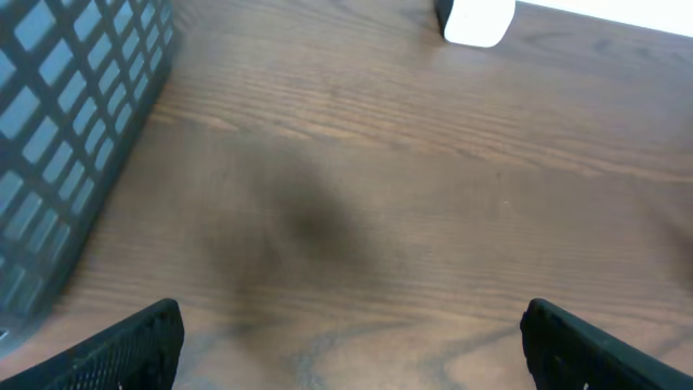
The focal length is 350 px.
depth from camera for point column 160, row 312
87 mm.
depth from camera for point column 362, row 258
324 mm.
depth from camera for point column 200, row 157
336 mm.
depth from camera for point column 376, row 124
401 mm.
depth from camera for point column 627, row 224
412 mm.
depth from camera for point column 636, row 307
362 mm.
